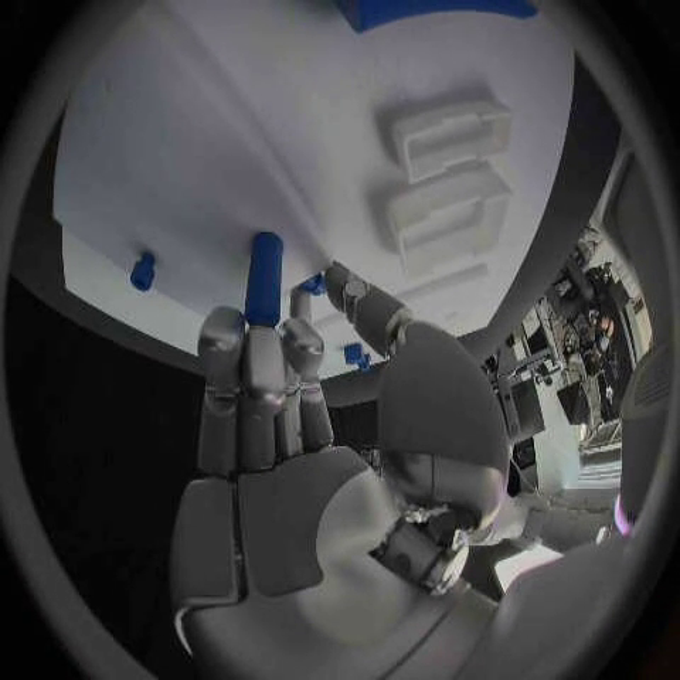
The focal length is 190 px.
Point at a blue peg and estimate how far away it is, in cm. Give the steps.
Pixel: (264, 276)
Edge pixels: (261, 325), (269, 232)
Apparent span = √((269 - 261)² + (325 - 232)²) = 93 px
Real span ≈ 4.2 cm
Distance = focal length × real span / apparent span = 190 × 4.2 / 93 = 8.6 cm
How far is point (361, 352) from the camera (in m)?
0.22
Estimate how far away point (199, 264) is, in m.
0.10
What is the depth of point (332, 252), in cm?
12.1
